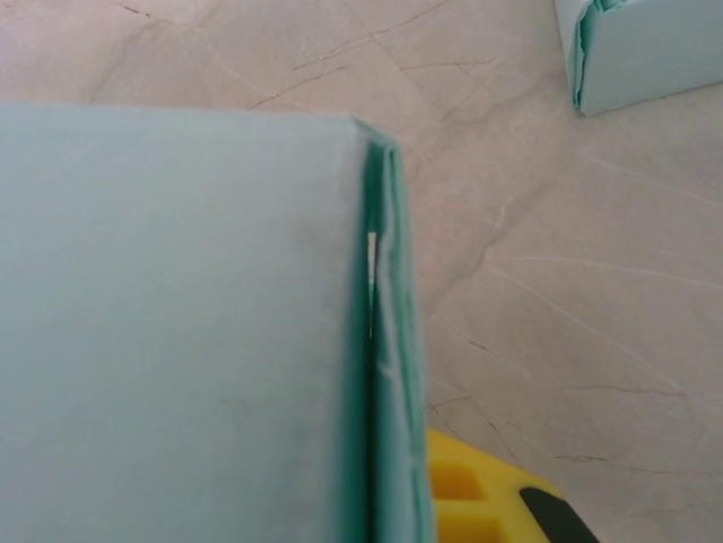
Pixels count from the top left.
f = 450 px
Operator: Give me the direct distance from the surface at (494, 279) to the surface at (496, 70).
Robot: distance from the surface at (494, 279) to the surface at (496, 70) is roughly 6.1cm
Operator: Give me the direct distance from the surface at (581, 463) to the surface at (521, 283).
Robot: distance from the surface at (581, 463) to the surface at (521, 283) is roughly 4.6cm
Operator: Give me the direct distance from the surface at (470, 46) to the surface at (661, 287).
Robot: distance from the surface at (470, 46) to the surface at (661, 287) is roughly 8.5cm
Operator: Give the depth of the surface at (690, 484) relative to the camera.
Robot: From the lens, the surface at (690, 484) is about 9.9cm away.
Operator: What's the camera depth reading for the surface at (661, 287)?
Robot: The z-distance from the camera to the surface at (661, 287) is 10.5cm.
